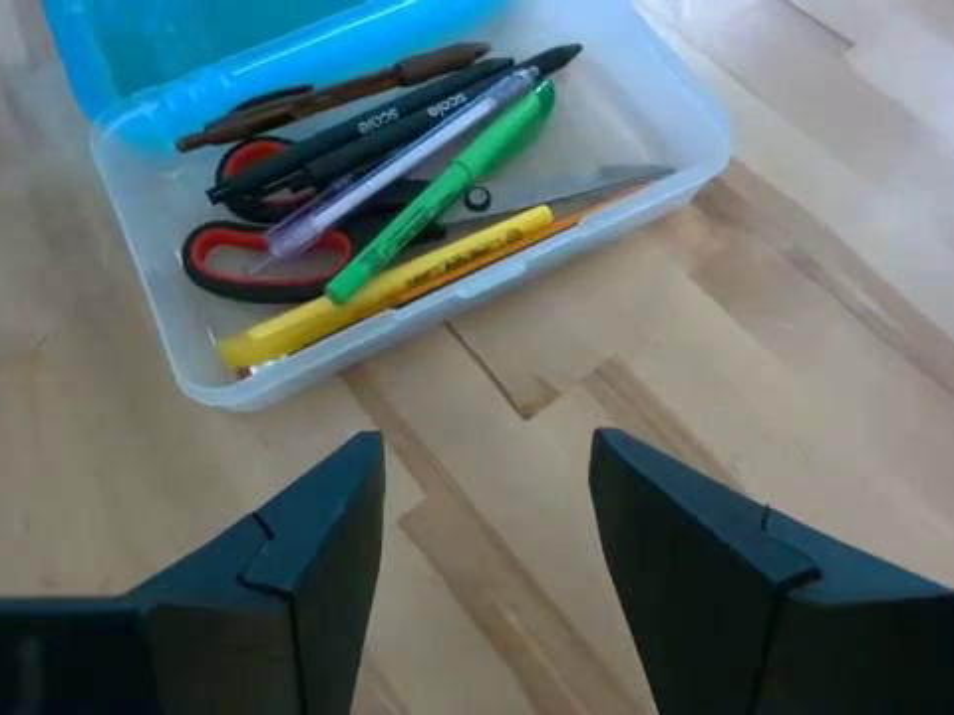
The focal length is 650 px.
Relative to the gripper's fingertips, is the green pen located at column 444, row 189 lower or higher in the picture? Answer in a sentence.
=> The green pen located at column 444, row 189 is higher in the picture.
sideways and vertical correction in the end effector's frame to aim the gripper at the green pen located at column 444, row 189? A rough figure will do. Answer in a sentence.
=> In the gripper's own frame, pointing the fingers straight at the green pen located at column 444, row 189 calls for a shift of 1 cm left and 3 cm up.
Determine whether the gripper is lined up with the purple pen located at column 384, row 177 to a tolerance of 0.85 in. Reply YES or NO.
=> NO.
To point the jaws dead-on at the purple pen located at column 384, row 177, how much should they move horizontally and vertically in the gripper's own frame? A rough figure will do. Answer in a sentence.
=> In the tool frame, pointing the fingers straight at the purple pen located at column 384, row 177 calls for a shift of 3 cm left and 3 cm up.
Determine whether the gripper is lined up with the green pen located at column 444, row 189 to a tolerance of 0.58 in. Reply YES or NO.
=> NO.
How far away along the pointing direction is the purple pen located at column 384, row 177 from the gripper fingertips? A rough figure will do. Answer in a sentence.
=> The remaining forward travel before the fingers are even with the purple pen located at column 384, row 177 is 17 cm.
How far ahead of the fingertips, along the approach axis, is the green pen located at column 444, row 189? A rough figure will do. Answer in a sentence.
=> Projected onto the approach axis, the distance from the fingertips to the green pen located at column 444, row 189 comes to 16 cm.
